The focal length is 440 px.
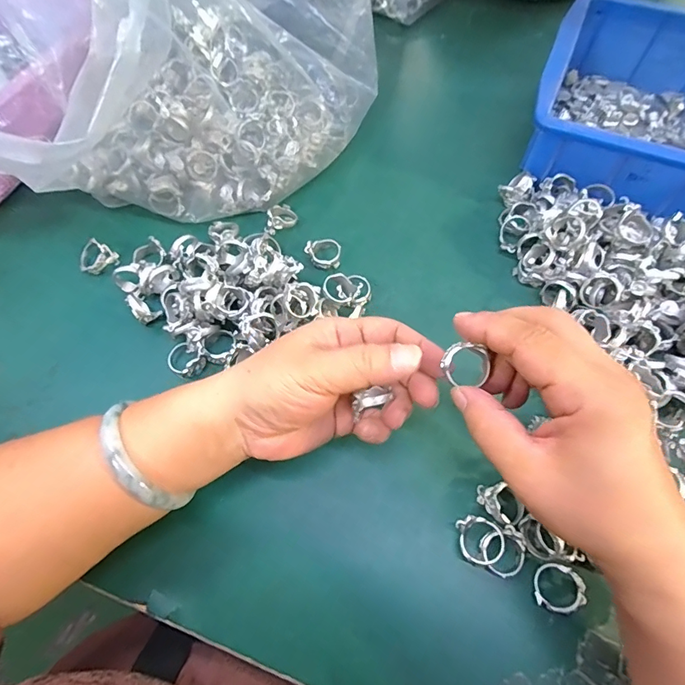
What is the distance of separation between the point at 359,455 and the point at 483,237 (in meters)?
0.21

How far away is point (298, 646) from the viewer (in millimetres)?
250

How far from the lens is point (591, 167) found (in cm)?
34.1

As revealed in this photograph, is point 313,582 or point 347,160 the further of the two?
point 347,160

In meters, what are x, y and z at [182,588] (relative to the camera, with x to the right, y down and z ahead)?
(-0.096, 0.148, 0.263)

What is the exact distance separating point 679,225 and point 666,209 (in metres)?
0.02

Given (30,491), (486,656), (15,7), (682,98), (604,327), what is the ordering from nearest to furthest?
(30,491), (486,656), (604,327), (15,7), (682,98)

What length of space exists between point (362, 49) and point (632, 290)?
0.32 metres

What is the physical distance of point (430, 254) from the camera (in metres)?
0.36

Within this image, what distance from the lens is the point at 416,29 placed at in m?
0.48

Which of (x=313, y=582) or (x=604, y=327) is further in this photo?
(x=604, y=327)

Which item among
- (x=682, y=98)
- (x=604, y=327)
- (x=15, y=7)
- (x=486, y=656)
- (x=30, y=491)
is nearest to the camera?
(x=30, y=491)

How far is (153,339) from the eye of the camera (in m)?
0.33

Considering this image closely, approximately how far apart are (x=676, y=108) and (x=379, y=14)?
31.4cm

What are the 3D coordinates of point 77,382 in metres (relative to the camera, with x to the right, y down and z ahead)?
(-0.197, 0.030, 0.324)

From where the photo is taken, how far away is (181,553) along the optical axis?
0.882 ft

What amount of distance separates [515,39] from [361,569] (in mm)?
535

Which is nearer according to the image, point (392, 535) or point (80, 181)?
point (392, 535)

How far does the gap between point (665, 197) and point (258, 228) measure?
12.74 inches

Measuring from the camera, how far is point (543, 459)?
18.5 centimetres

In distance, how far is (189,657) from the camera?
27.0cm

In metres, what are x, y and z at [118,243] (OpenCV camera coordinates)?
(-0.191, -0.084, 0.373)

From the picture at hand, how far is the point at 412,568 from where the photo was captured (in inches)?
10.45
